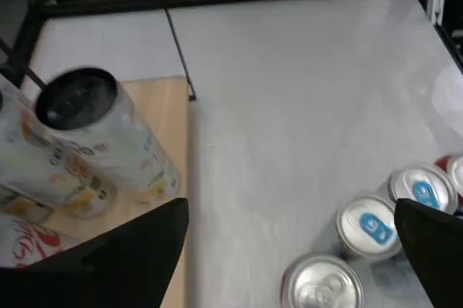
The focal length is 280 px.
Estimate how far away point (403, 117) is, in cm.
43.1
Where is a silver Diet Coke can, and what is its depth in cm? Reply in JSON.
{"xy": [18, 241], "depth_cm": 19.1}
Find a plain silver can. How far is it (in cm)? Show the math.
Position in the image: (419, 182)
Edge pixels: (389, 176), (456, 192)
Span in the image = sqrt((456 - 389)^2 + (192 - 176)^2) = 69 px
Actual span ≈ 5.4 cm
Depth = focal length * actual span / span in the image = 280 * 5.4 / 69 = 21.9 cm
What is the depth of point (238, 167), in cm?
39.2
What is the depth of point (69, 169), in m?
0.247
